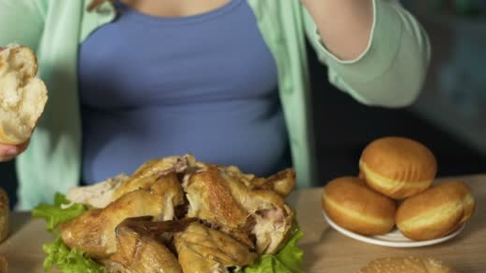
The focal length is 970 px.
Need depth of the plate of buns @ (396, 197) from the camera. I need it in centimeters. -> 112.0cm
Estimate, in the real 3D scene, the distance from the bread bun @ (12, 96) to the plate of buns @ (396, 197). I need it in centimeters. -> 44.9cm
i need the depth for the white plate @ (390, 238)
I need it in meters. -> 1.113m
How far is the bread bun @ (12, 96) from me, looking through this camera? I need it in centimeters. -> 106.7cm
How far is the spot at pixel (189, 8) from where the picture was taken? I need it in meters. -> 1.359m
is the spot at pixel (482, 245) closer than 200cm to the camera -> Yes
